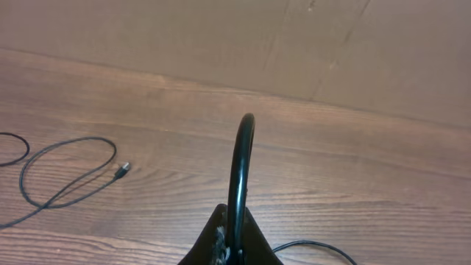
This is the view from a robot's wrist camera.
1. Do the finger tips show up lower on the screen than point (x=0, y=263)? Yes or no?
no
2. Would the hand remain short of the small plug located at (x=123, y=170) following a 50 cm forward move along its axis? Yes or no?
no
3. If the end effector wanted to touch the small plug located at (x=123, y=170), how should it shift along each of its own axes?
left: 7.7 in, down: 6.6 in, forward: 10.7 in
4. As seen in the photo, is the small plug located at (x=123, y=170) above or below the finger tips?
above
